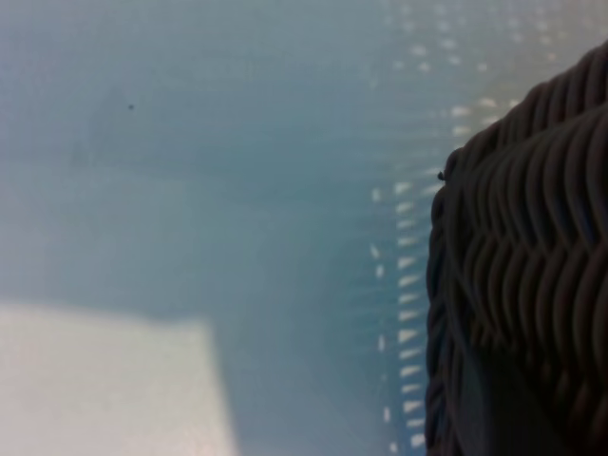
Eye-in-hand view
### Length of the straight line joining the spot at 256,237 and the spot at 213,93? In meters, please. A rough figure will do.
0.05 m.

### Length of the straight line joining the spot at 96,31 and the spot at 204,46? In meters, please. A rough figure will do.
0.04 m.

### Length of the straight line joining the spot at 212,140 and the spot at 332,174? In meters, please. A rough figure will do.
0.04 m.

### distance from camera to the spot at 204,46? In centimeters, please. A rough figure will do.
17 cm.

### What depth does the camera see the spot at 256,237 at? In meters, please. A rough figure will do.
0.17 m.

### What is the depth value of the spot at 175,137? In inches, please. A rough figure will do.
7 in.

